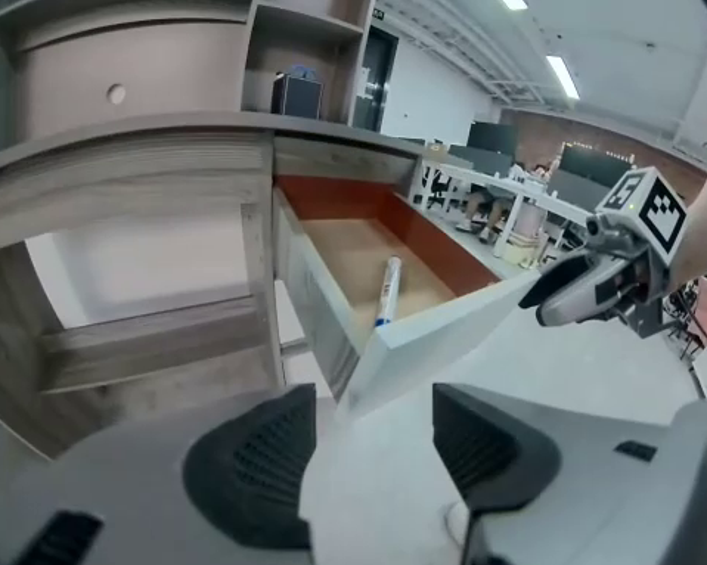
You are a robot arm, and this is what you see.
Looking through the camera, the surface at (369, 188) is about 30.5 centimetres away.
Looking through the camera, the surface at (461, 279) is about 24.5 centimetres away.
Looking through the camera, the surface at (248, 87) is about 40.5 centimetres away.
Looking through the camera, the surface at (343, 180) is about 27.5 centimetres away.
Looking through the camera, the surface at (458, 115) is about 333.4 centimetres away.
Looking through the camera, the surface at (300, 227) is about 19.8 centimetres away.
